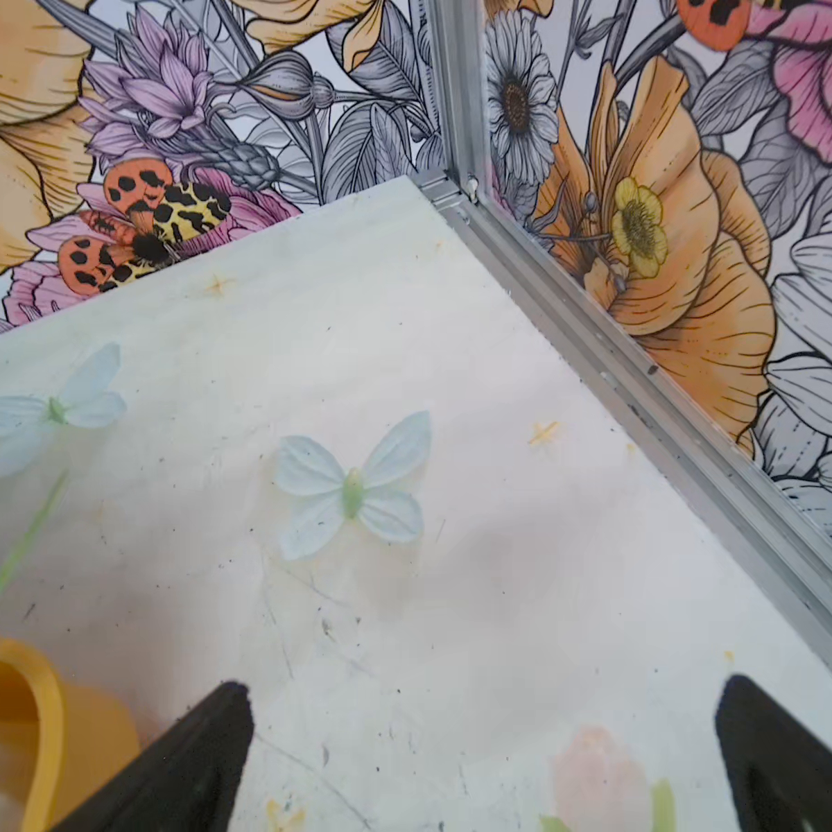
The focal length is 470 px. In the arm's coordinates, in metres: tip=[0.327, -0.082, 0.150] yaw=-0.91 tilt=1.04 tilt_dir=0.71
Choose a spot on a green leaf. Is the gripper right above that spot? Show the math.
Green leaf: pixel (664, 801)
Going straight down, the gripper lands at: (508, 733)
Offset right in the picture ≈ 0.066 m
Offset up in the picture ≈ -0.023 m
Picture right, in the arm's axes = (cos(yaw), sin(yaw)) = (cos(-0.91), sin(-0.91)) = (0.614, -0.790)
Picture up, in the arm's axes = (-sin(yaw), cos(yaw)) = (0.790, 0.614)
Move = offset right × picture right + offset up × picture up = 0.066 × (0.614, -0.790) + (-0.023) × (0.790, 0.614) = (0.022, -0.066) m
Goal = tip + move = (0.327, -0.082) + (0.022, -0.066) = (0.349, -0.148) m
Distance to move = √(0.022² + (-0.066)²) = 0.070 m
Lined up (within 0.02 m)? 0.070 ≥ 0.02, so no
